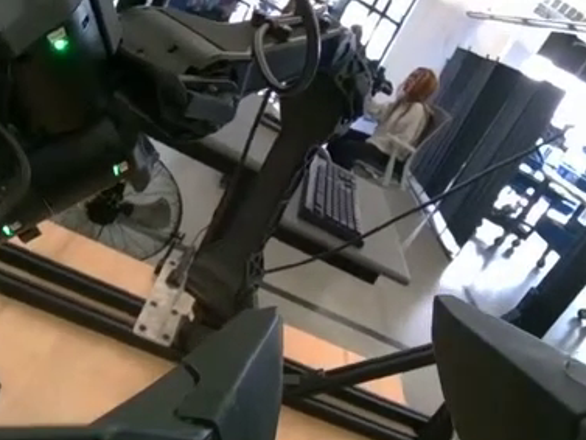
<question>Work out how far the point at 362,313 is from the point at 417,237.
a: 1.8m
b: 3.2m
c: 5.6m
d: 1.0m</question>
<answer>a</answer>
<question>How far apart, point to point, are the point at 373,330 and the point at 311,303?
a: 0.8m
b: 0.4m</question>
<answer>b</answer>
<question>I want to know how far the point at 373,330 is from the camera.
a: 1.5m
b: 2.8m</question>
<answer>b</answer>
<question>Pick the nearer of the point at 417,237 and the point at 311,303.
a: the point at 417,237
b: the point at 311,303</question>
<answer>b</answer>
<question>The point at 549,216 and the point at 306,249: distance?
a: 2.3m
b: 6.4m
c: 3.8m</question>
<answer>c</answer>
